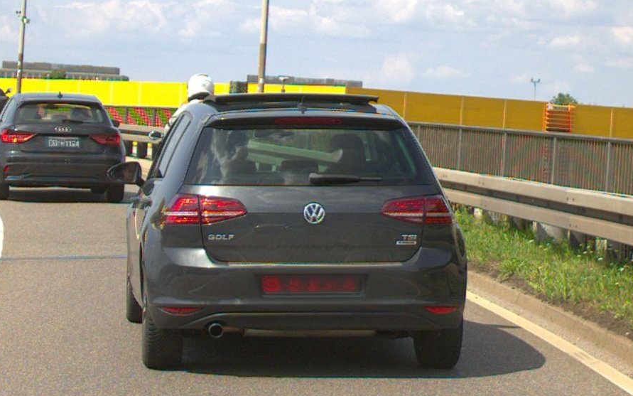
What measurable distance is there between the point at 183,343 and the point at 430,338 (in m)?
1.25

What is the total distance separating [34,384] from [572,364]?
3.10m

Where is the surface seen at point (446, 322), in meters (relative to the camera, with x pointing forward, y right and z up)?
(12.21, 0.65, -0.62)

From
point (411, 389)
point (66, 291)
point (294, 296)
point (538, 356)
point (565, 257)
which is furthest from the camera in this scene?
point (565, 257)

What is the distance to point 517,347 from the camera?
14564 mm

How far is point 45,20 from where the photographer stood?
70.8 m

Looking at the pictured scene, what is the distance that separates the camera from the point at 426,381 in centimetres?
1285

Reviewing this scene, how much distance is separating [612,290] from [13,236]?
359 inches

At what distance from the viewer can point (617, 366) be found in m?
13.6

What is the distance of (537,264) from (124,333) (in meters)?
4.36

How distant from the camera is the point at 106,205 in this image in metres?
30.0

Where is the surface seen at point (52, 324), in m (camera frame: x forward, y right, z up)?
(15.54, -1.69, -0.80)

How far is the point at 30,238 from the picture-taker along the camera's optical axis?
23772 millimetres

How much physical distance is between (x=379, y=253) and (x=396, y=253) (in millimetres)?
117

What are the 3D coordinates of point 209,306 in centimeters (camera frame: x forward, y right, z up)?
(1206, -53, -53)

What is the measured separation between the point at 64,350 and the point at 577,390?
322cm

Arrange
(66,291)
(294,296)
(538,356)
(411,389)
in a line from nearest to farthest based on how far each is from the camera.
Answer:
(294,296), (411,389), (538,356), (66,291)

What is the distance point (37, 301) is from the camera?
1724 cm

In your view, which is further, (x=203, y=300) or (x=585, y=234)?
(x=585, y=234)

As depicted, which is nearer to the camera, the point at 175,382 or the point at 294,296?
the point at 294,296

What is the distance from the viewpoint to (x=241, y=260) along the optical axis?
12.1 metres

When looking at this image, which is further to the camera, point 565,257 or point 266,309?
point 565,257

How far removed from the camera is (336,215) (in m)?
12.0
